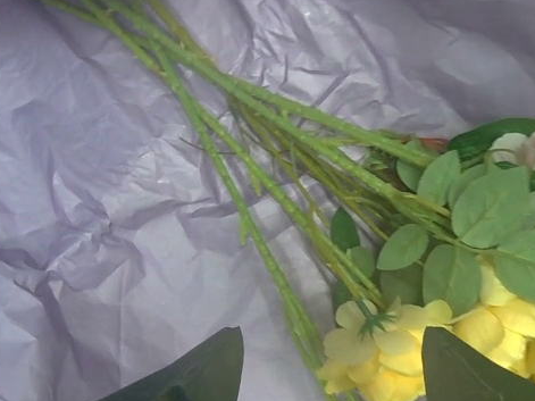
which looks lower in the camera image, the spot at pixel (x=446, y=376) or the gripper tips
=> the spot at pixel (x=446, y=376)
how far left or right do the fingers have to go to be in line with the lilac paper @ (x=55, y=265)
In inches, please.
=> left 5.8
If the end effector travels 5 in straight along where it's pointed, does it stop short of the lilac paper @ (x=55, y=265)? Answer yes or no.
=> no
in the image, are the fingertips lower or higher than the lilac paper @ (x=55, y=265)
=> lower
